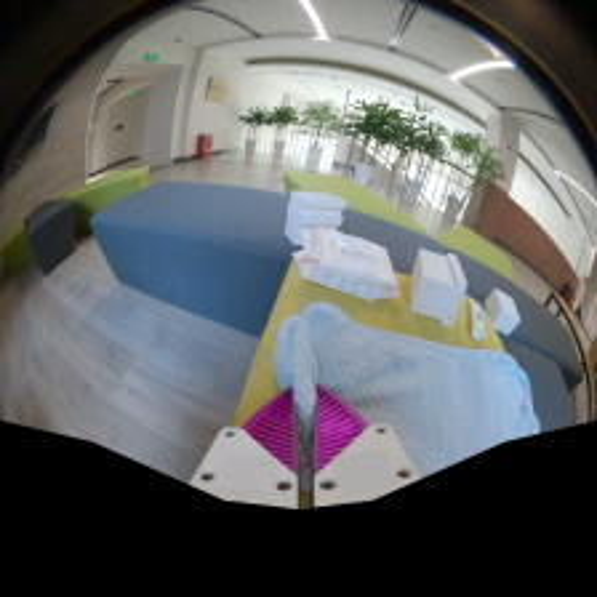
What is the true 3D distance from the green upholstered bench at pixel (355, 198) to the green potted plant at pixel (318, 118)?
5593 millimeters

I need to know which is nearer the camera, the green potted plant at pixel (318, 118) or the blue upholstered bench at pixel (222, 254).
The blue upholstered bench

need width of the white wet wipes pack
145 millimeters

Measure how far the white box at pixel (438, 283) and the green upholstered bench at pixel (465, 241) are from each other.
1072 millimeters

